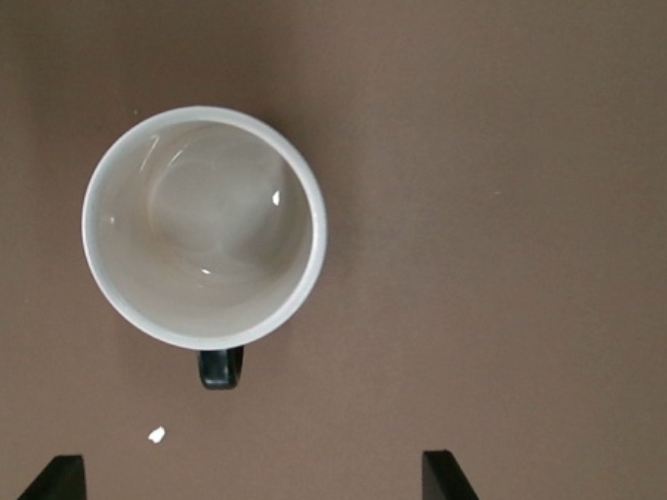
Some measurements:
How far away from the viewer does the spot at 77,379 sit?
approximately 31.6 cm
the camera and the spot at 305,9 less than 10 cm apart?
no
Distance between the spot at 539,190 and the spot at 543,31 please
approximately 8.1 cm
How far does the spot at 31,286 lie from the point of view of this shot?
approximately 30.4 cm
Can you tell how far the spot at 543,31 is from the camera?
approximately 29.9 cm
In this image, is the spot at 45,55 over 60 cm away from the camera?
no
